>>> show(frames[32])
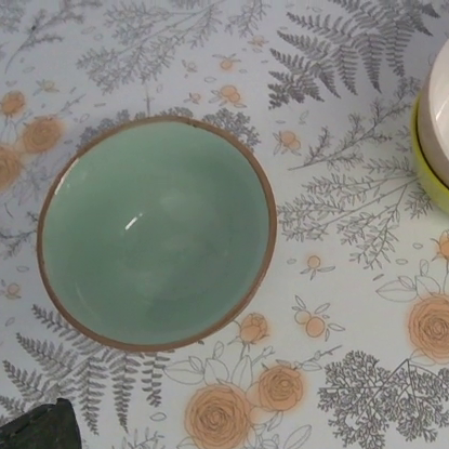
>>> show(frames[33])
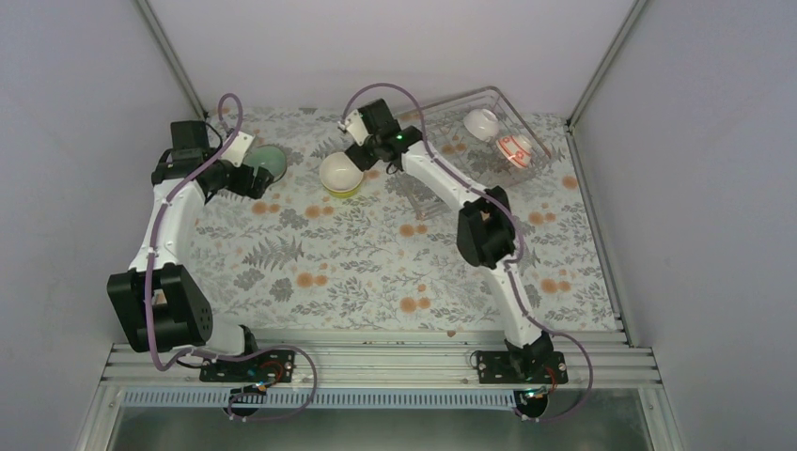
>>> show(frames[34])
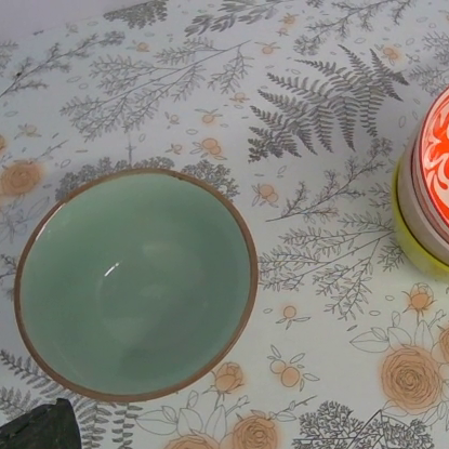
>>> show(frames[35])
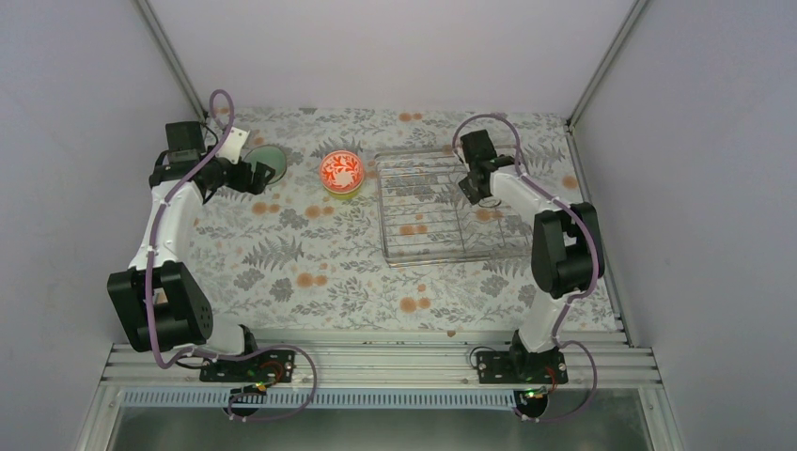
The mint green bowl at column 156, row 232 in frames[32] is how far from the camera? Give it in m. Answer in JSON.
{"result_m": 0.271}
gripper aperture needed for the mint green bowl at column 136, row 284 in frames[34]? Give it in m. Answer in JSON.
{"result_m": 0.117}
